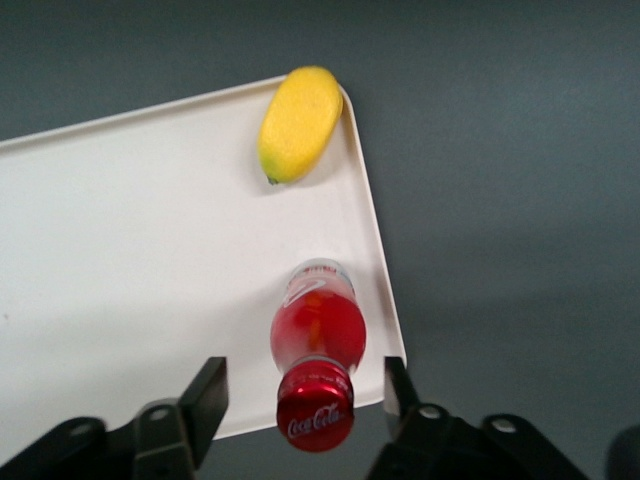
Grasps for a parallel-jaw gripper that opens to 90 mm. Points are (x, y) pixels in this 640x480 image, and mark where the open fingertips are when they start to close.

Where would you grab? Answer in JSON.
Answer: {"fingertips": [[255, 114], [341, 152]]}

